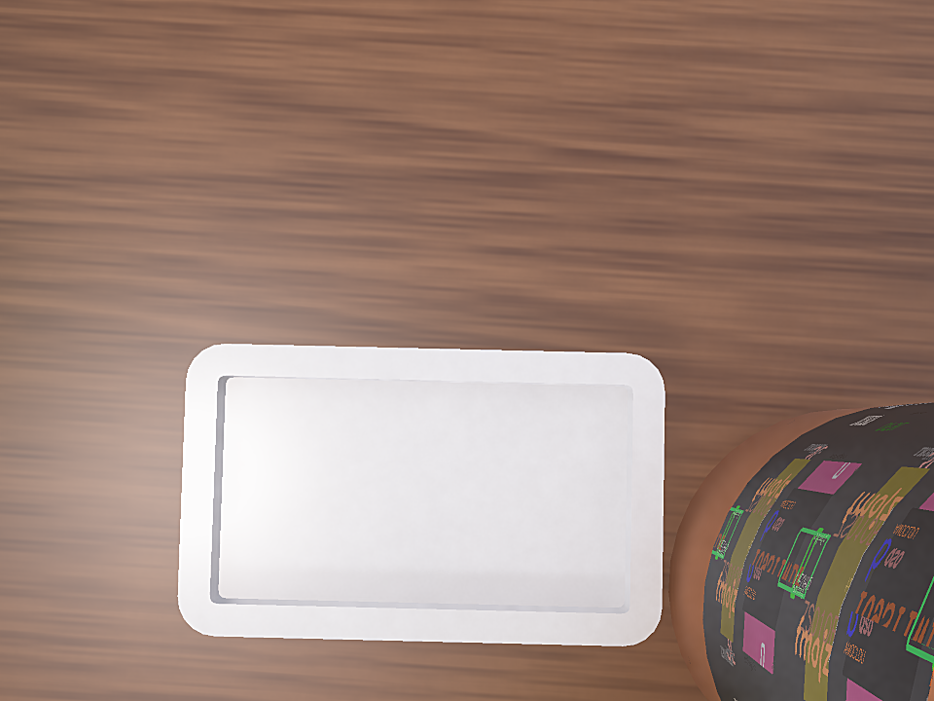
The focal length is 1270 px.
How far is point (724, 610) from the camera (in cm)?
21.0
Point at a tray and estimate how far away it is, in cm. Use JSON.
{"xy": [422, 495], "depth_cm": 26.6}
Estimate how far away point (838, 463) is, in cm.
18.7
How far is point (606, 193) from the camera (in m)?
0.273
